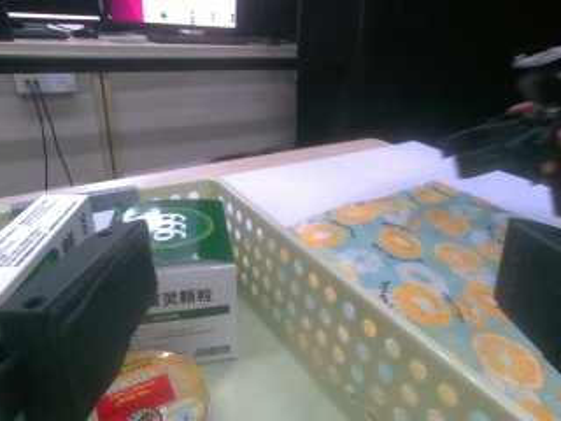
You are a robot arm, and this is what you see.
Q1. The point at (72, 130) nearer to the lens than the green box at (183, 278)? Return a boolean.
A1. False

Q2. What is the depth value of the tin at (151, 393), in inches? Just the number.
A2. 7.7

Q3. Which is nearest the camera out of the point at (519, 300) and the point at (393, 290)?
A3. point at (519, 300)

